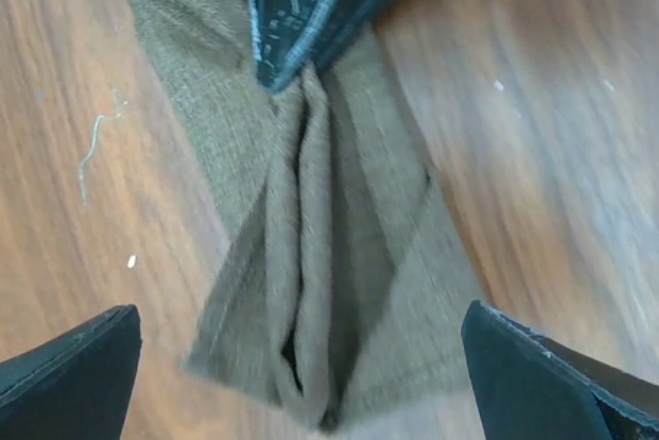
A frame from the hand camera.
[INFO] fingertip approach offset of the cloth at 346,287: 51mm
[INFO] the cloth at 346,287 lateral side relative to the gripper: Right
